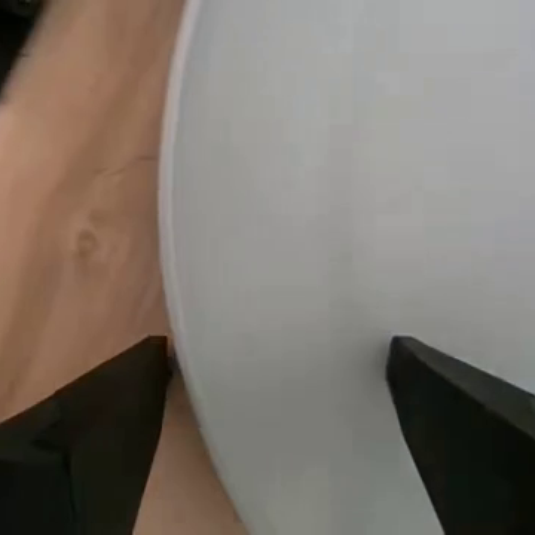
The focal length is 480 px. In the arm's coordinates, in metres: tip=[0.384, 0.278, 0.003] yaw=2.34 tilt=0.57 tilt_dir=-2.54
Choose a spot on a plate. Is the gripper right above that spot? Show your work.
Plate: at (427, 192)
Where the gripper would land: (280, 350)
Error right in the image ≈ 0.035 m
Error up in the image ≈ 0.037 m
Image right, in the arm's axes = (cos(yaw), sin(yaw)) = (cos(2.34), sin(2.34)) = (-0.696, 0.718)
Image up, in the arm's axes = (-sin(yaw), cos(yaw)) = (-0.718, -0.696)
Move = error right × image right + error up × image up = 0.035 × (-0.696, 0.718) + 0.037 × (-0.718, -0.696) = (-0.051, -0.001) m
New position = tip + move = (0.384, 0.278) + (-0.051, -0.001) = (0.333, 0.277) m
Distance to move = √((-0.051)² + (-0.001)²) = 0.051 m
Lined up (within 0.02 m)? 0.051 ≥ 0.02, so no
